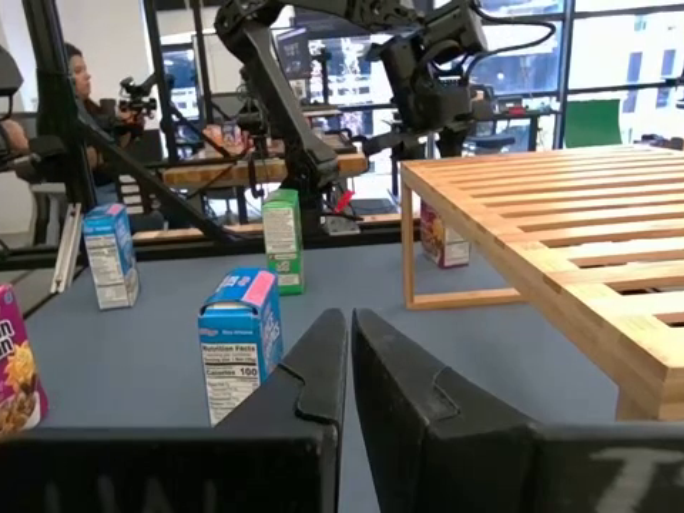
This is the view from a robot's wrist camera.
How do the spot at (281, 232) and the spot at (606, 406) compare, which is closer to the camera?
The spot at (606, 406).

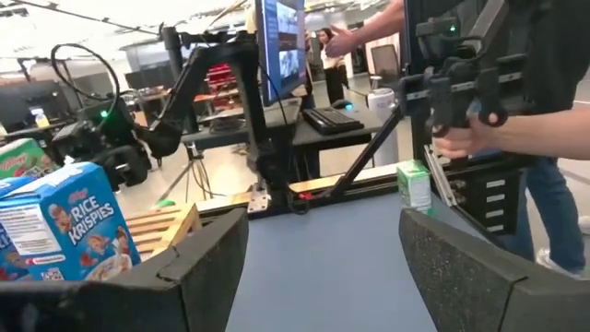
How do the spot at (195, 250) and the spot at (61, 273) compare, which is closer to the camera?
The spot at (195, 250).

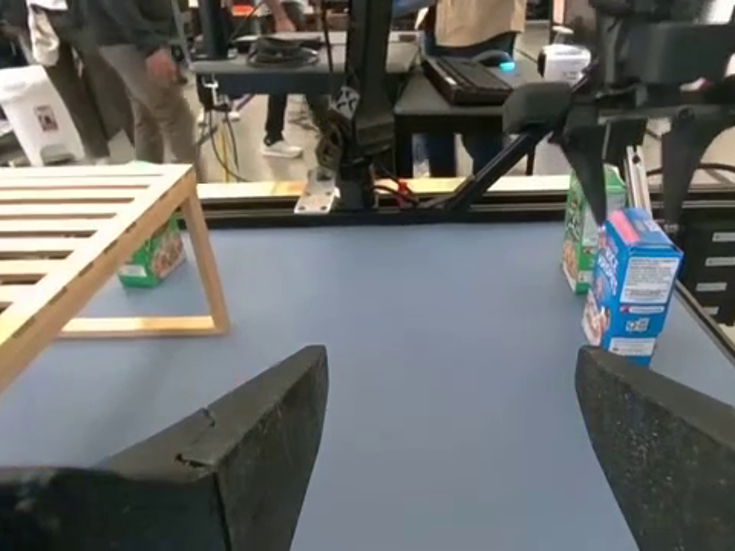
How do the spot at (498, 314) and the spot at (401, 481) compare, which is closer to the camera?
The spot at (401, 481).

